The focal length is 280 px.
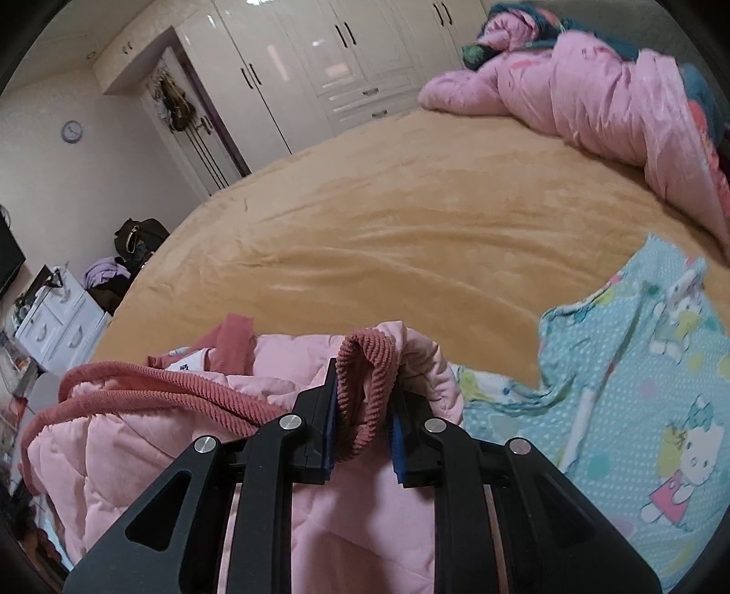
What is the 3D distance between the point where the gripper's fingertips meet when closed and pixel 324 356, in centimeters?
10.6

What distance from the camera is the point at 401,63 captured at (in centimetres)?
153.9

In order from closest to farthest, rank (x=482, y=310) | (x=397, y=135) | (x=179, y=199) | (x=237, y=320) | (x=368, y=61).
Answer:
1. (x=482, y=310)
2. (x=237, y=320)
3. (x=397, y=135)
4. (x=368, y=61)
5. (x=179, y=199)

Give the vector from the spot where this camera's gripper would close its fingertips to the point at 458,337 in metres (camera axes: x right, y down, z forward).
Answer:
(0.079, -0.005, 0.096)

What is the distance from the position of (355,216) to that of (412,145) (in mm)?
396

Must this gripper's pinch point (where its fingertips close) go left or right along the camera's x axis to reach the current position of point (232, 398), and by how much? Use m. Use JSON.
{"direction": "left", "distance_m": 0.066}

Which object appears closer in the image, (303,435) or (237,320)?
(303,435)

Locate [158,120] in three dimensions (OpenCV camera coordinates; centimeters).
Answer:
(-218.4, -191.1, 191.1)

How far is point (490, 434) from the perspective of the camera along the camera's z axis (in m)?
0.15

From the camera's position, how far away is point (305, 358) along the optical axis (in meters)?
0.23

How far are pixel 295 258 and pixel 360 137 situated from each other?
0.81 m

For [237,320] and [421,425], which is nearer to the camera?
[421,425]

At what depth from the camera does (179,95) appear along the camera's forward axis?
1.60 meters

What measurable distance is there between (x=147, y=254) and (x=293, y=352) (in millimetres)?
1927

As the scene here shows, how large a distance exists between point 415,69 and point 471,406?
232.0 cm

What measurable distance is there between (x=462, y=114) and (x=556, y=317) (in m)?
0.97

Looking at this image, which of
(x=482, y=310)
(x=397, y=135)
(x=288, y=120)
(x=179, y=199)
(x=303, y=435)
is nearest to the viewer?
(x=303, y=435)

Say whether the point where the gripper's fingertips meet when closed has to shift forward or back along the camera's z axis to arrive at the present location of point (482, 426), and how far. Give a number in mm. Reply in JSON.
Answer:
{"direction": "forward", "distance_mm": 32}

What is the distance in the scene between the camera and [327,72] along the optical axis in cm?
157.0

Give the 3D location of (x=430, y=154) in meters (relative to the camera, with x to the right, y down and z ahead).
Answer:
(0.159, -0.343, 0.583)

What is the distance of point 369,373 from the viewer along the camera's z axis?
0.308ft

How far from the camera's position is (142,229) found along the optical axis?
1.58m

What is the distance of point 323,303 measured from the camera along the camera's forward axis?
0.32m

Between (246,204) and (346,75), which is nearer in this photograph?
(246,204)

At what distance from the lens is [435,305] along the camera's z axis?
10.21 inches

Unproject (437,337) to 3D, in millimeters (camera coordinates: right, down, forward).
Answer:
(64, 32, 234)

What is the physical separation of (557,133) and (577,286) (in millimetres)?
527
